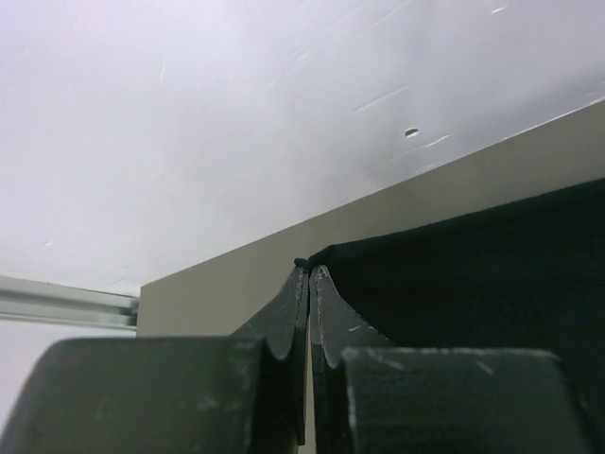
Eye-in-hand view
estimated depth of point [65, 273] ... 307 mm.
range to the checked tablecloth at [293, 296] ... Can't see any checked tablecloth.
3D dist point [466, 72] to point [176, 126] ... 119 mm.
